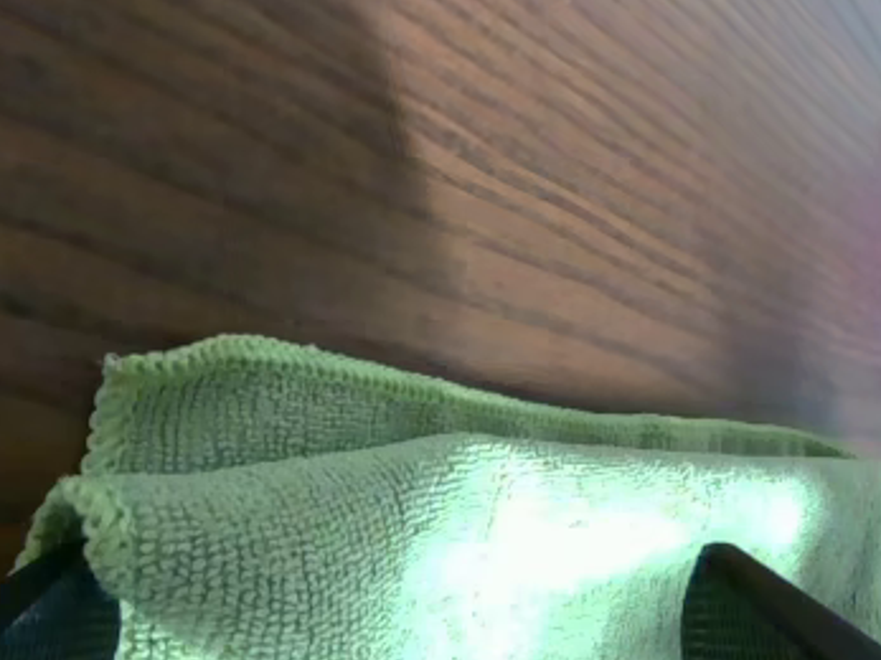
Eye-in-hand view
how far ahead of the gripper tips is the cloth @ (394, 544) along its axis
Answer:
Roughly 2.1 centimetres ahead of the tips.
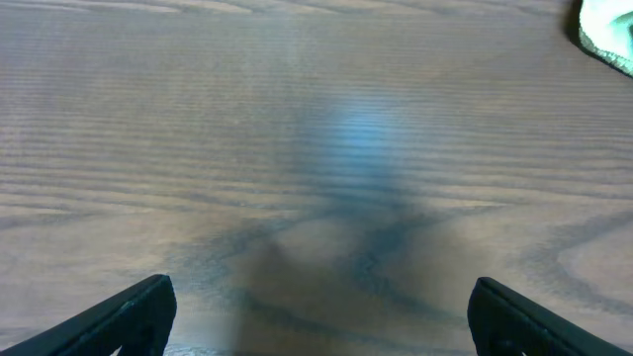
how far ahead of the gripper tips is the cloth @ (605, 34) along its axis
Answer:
Roughly 21.0 centimetres ahead of the tips.
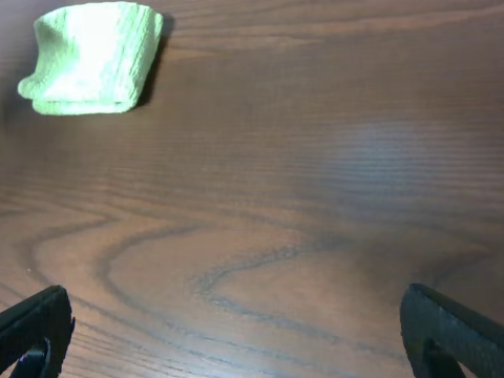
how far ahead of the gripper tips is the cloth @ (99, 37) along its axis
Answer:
Roughly 31.8 centimetres ahead of the tips.
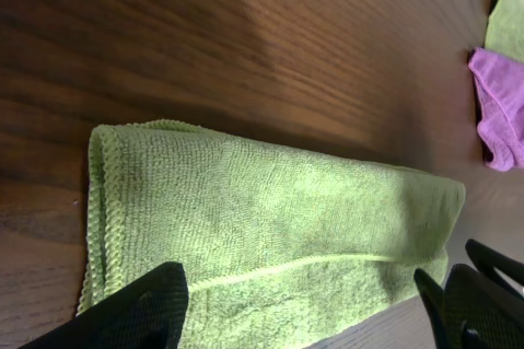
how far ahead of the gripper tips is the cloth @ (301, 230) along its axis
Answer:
Roughly 8.7 centimetres ahead of the tips.
